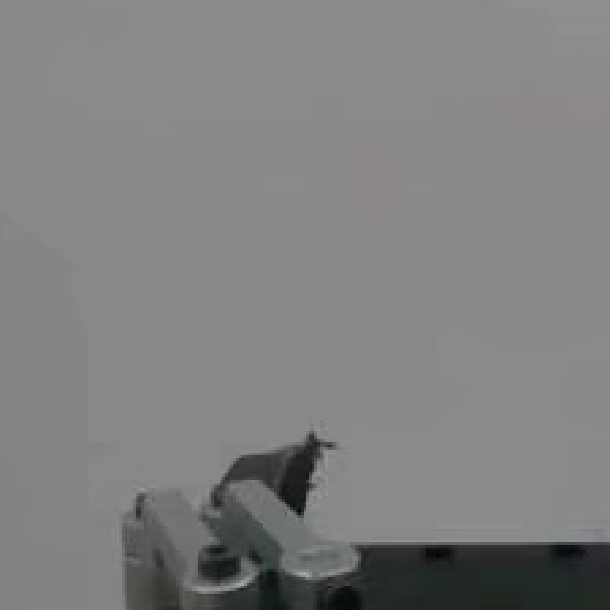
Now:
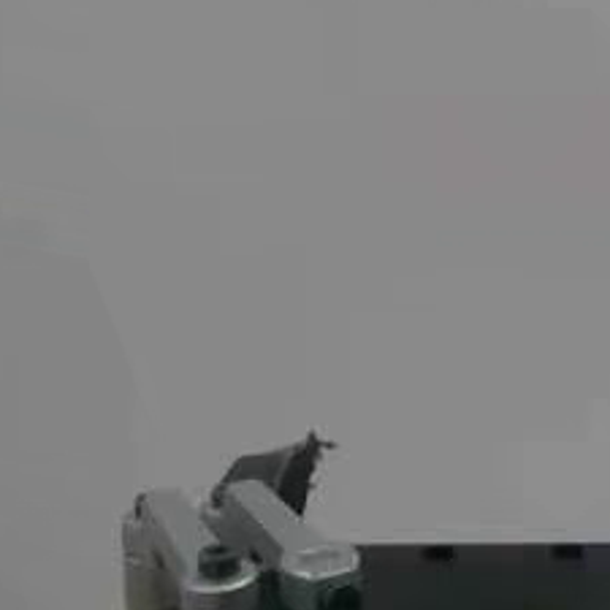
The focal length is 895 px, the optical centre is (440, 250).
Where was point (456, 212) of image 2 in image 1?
[399, 245]
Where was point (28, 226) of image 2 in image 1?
out of view
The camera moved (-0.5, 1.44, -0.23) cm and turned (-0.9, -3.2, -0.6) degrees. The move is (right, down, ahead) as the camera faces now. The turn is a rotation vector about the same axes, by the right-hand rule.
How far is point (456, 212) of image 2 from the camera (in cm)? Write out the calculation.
Same point in image 1: (399, 245)
Lens distortion: small
With the camera's turn undone = (399, 245) rotated by (0.9, 3.2, 0.6) degrees = (449, 231)
Shift in y = 231 − 212 = 19 px
Pixels from centre = 231 − 250 = -19 px
Depth = (focal length × move down − pixels from centre × move ahead) ÷ shift = (895 × 1.44 − (-19) × (-0.23)) ÷ 19 = (1288.8 − 4.37) ÷ 19 = 1284.43 ÷ 19 = 67.6 cm
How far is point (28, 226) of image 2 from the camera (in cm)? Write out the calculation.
Same point in image 1: out of view, so can't triangulate
Depth by eye ≈ 66.7 cm
